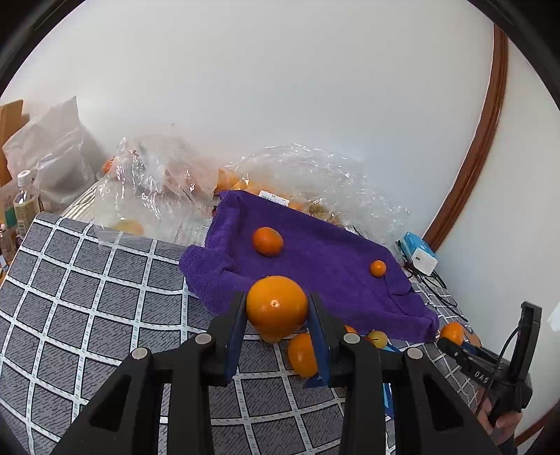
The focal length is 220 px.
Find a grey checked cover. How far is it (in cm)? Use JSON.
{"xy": [135, 289], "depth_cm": 16.3}
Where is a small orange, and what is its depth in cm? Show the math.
Location: (267, 240)
Edge pixels: (252, 241), (283, 241)
Size in the image = 283 − 252 = 31 px
Real size ≈ 4.0 cm
Distance from the camera = focal length × real size ÷ size in the image = 220 × 4.0 ÷ 31 = 28.4 cm
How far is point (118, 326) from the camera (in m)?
0.130
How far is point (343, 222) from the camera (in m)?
0.427
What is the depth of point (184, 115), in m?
0.363
